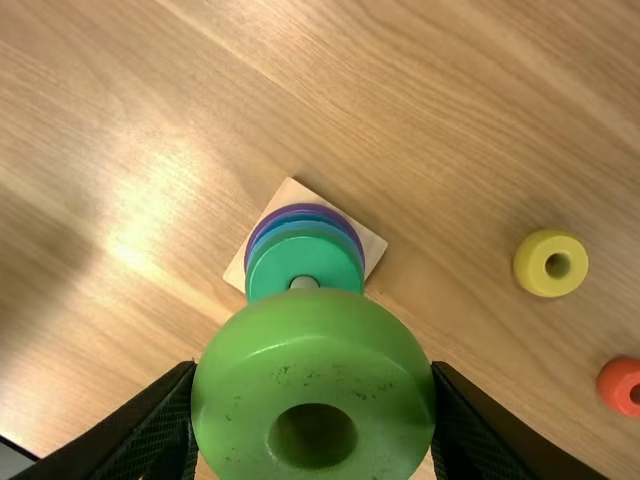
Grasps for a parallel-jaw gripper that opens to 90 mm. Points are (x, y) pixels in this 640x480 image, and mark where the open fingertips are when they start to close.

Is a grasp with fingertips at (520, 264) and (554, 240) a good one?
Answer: No

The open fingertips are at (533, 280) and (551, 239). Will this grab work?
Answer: No

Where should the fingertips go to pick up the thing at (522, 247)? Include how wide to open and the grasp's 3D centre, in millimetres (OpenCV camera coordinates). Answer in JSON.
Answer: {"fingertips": [[524, 304], [560, 214]], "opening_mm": 70, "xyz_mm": [167, 14, 282]}

